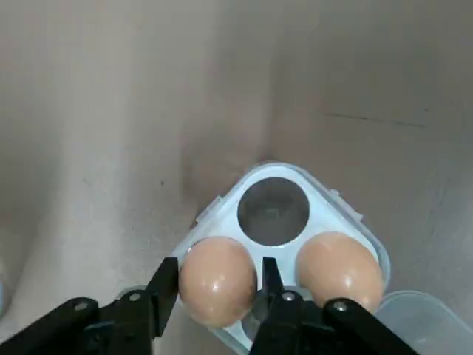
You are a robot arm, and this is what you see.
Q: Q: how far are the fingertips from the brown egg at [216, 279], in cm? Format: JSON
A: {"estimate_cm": 2.7}
